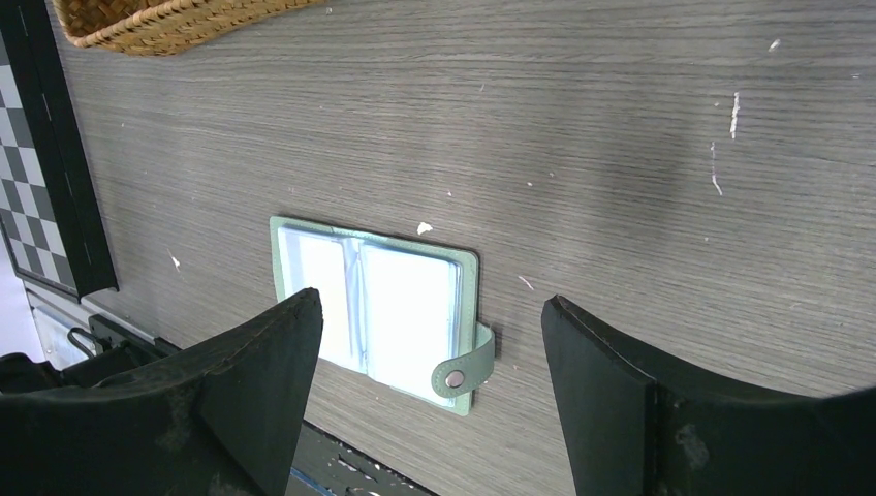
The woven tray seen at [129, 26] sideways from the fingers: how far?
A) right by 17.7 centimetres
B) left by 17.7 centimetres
B
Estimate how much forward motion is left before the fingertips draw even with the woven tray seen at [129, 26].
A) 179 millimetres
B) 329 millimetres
A
